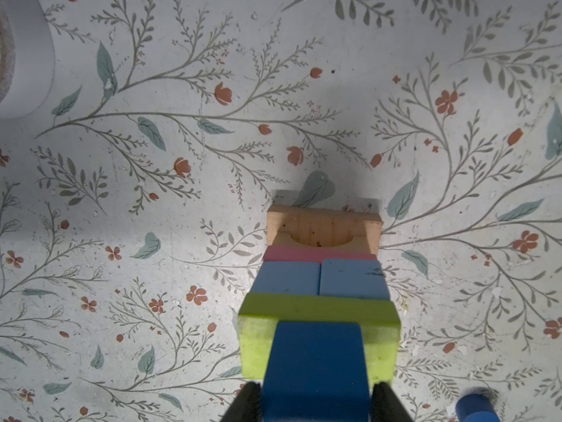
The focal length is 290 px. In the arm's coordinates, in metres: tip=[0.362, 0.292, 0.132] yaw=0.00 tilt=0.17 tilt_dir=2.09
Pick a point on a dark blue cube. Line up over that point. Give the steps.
Dark blue cube: pixel (317, 365)
Where the gripper would land: (314, 398)
Gap right in the picture ≈ 0.001 m
Gap up in the picture ≈ 0.015 m
Picture right, in the arm's axes = (cos(yaw), sin(yaw)) = (cos(0.00), sin(0.00)) = (1.000, 0.000)
Picture up, in the arm's axes = (-sin(yaw), cos(yaw)) = (0.000, 1.000)
Move = gap right · picture right + gap up · picture up = 0.001 · (1.000, 0.000) + 0.015 · (0.000, 1.000) = (0.001, 0.015) m
Goal = tip + move = (0.362, 0.292) + (0.001, 0.015) = (0.363, 0.307) m
Length of the move = √(0.001² + 0.015²) = 0.015 m
Lined up already (within 0.02 m)? 0.015 < 0.02, so yes
